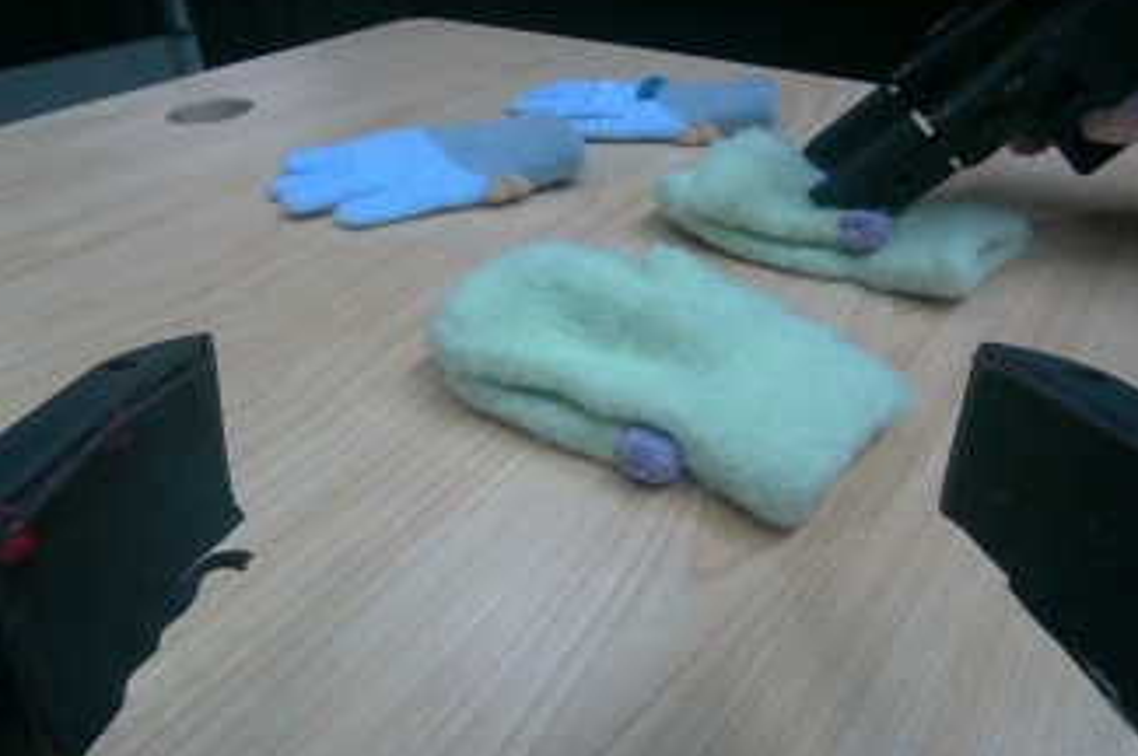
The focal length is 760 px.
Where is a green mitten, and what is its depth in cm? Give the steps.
Position in the image: (635, 358)
Opposite edges: (468, 279), (852, 457)
Apparent span = sqrt((852 - 468)**2 + (457 - 279)**2) = 423 px
Actual span ~ 10.6 cm
Distance = focal length * actual span / apparent span = 760 * 10.6 / 423 = 19.0 cm
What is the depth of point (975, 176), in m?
0.33
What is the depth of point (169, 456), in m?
0.08
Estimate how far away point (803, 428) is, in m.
0.17
